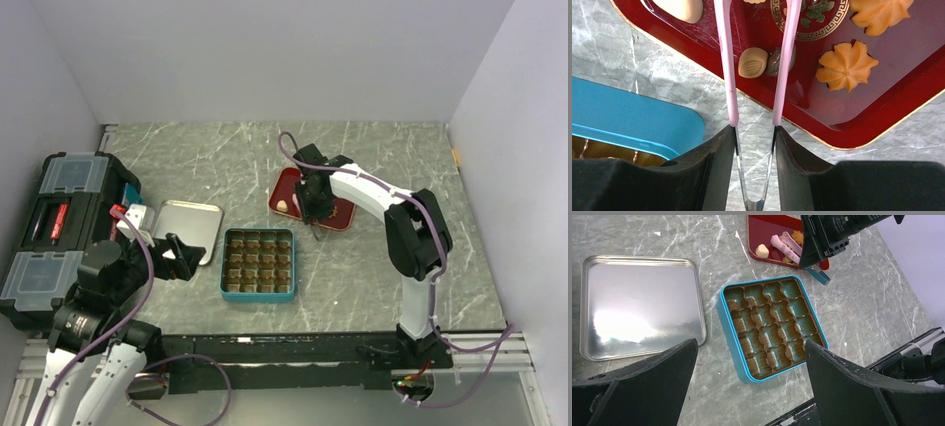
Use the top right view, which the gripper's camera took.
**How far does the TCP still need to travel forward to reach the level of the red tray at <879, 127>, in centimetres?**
Approx. 1.2 cm

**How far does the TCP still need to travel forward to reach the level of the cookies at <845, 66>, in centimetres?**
Approx. 3.3 cm

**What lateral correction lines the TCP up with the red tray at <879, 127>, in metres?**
Right 0.112 m

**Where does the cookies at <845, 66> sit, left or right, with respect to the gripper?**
Right

